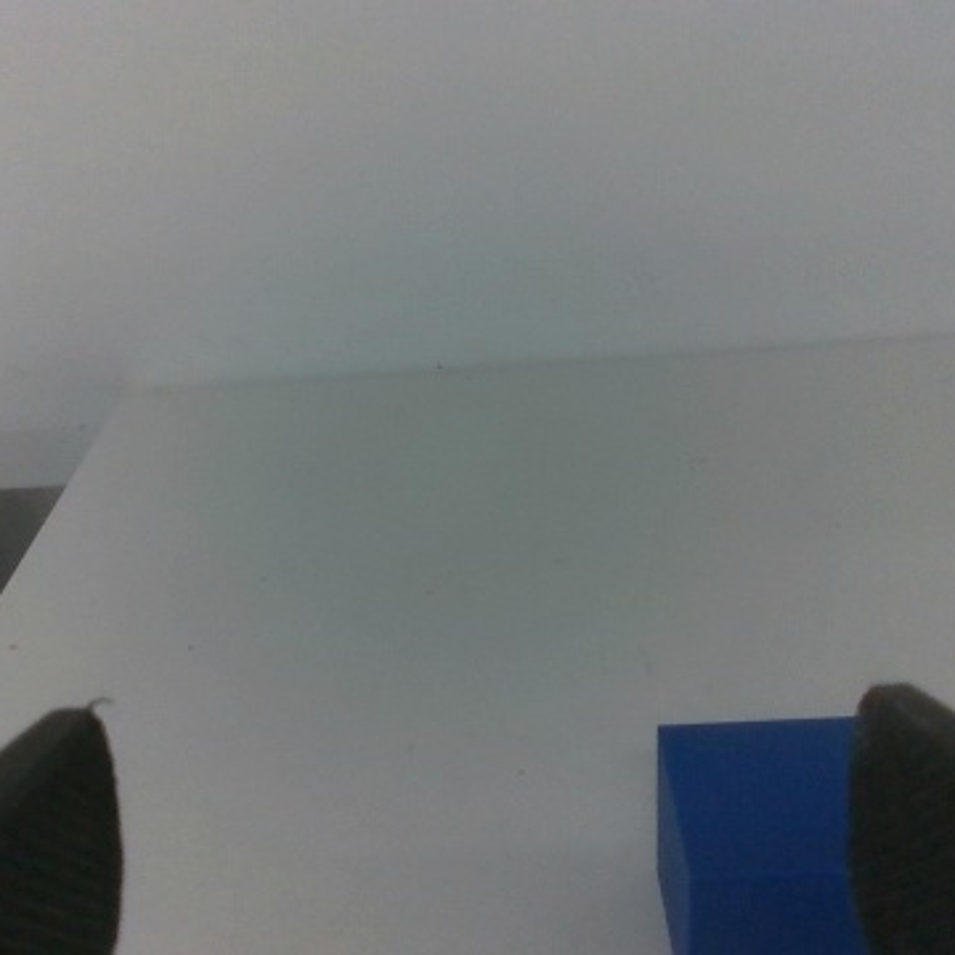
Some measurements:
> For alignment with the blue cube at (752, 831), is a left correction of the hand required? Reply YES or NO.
NO
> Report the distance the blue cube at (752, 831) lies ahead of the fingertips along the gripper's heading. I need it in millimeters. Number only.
127
